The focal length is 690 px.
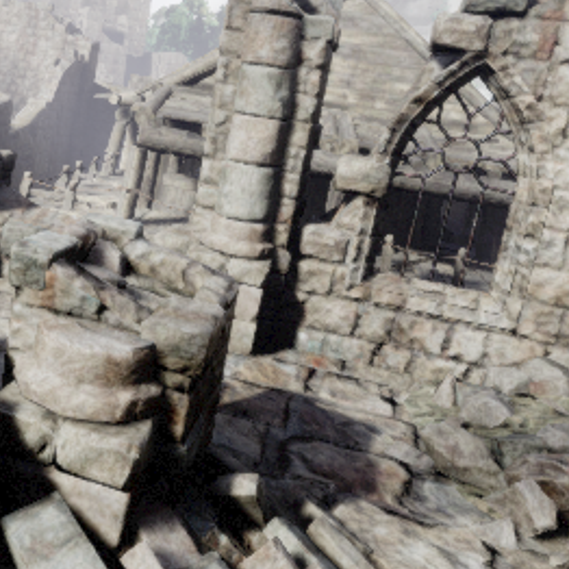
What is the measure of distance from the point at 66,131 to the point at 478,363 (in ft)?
88.6

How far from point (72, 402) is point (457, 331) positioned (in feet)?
21.2

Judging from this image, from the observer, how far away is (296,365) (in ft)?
30.1

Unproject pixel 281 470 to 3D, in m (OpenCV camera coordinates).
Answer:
(-0.09, 1.66, 6.62)

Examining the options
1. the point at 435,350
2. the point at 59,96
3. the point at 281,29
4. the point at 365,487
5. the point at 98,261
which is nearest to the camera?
the point at 98,261

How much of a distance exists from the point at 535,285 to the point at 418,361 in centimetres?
170

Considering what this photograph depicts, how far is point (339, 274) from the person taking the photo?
9482mm

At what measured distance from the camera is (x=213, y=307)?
482 cm

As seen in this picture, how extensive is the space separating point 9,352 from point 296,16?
574 centimetres

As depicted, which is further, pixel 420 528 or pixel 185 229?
pixel 185 229

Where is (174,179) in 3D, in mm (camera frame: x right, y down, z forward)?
(-2836, -2696, 17239)

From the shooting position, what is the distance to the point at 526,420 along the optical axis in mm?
8066

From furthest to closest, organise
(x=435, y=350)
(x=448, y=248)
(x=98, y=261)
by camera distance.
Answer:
(x=448, y=248), (x=435, y=350), (x=98, y=261)

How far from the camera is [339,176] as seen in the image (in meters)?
9.11

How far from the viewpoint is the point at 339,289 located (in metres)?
9.53

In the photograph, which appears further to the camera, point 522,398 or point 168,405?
point 522,398

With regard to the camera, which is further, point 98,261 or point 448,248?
point 448,248

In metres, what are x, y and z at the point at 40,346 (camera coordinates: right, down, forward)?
(-1.53, 0.38, 4.16)

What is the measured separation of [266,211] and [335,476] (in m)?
3.51

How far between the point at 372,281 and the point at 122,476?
241 inches

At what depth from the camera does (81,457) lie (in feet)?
13.2

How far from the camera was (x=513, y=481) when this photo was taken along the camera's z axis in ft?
22.7

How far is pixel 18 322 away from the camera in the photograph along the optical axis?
4423 millimetres
